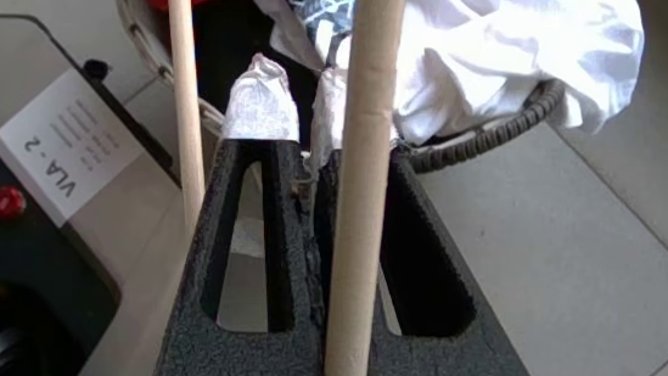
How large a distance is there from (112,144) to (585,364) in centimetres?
57.0

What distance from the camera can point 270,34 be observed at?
0.608 metres

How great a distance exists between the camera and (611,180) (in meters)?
0.931

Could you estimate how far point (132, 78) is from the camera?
923mm

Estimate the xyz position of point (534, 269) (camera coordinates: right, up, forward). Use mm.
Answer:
(220, -88, 915)

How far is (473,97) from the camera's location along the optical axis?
54.8 centimetres

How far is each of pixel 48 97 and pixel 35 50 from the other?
4.6 cm

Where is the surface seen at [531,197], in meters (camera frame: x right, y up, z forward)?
(0.220, -0.008, 0.925)

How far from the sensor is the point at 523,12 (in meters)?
0.566

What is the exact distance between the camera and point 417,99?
0.563 meters

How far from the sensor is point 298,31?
580 mm

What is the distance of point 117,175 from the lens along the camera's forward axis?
65.4 centimetres

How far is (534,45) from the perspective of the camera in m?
0.554

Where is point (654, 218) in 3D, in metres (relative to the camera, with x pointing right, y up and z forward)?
(0.354, -0.031, 0.928)
